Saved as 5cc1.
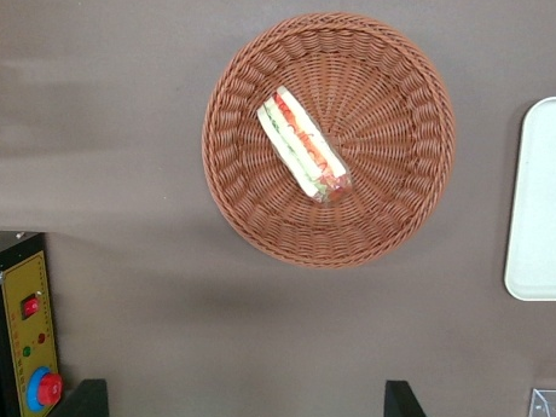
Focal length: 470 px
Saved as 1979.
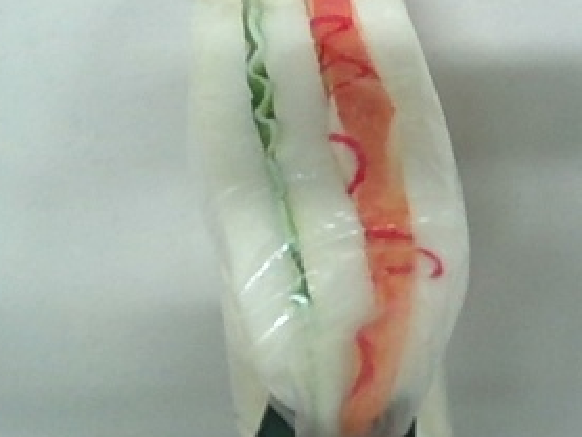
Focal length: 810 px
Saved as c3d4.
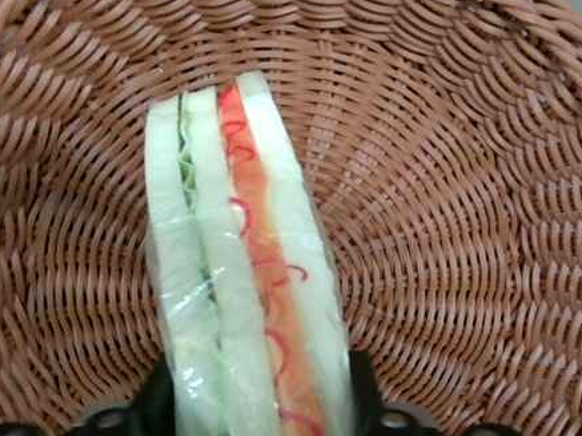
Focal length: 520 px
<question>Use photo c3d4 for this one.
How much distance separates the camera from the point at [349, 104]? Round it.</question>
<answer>22 cm</answer>
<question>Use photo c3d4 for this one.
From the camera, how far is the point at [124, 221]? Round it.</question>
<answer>23 cm</answer>
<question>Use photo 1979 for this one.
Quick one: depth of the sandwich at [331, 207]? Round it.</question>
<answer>14 cm</answer>
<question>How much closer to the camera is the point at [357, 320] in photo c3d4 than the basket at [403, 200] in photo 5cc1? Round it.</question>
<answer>35 cm</answer>
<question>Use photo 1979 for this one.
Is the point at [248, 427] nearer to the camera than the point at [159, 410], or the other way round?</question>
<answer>the point at [248, 427]</answer>
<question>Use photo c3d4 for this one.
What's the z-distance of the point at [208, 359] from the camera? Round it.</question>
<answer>14 cm</answer>
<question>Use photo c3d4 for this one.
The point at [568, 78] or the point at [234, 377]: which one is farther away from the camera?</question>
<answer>the point at [568, 78]</answer>
